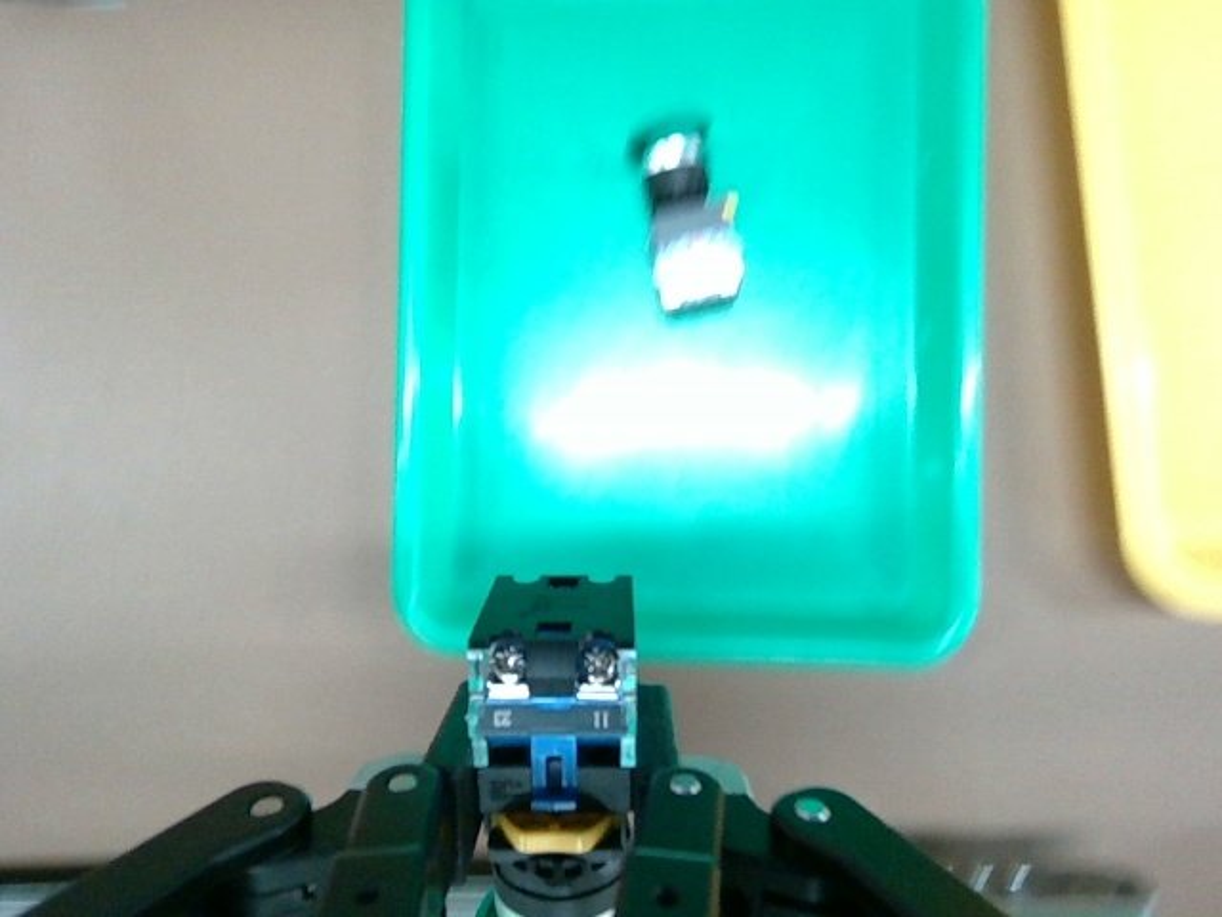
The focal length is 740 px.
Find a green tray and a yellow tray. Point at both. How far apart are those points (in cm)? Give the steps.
Green tray: pixel (766, 457), depth ≈ 34.1 cm
Yellow tray: pixel (1142, 58), depth ≈ 32.9 cm
Difference across the image ≈ 24.5 cm
Depth difference = 34.1 - 32.9 = 1.2 cm
Straight-line distance = √(difference across the image² + depth difference²) = √(24.5² + 1.2²) = 24.5 cm
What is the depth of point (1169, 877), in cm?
32.7
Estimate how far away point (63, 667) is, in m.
0.362
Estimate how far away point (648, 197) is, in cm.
32.5
